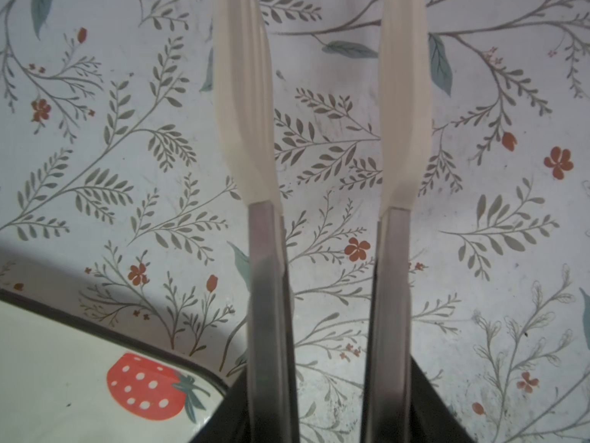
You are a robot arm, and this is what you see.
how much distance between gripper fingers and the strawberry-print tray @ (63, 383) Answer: The distance from the fingertips to the strawberry-print tray is 186 millimeters.
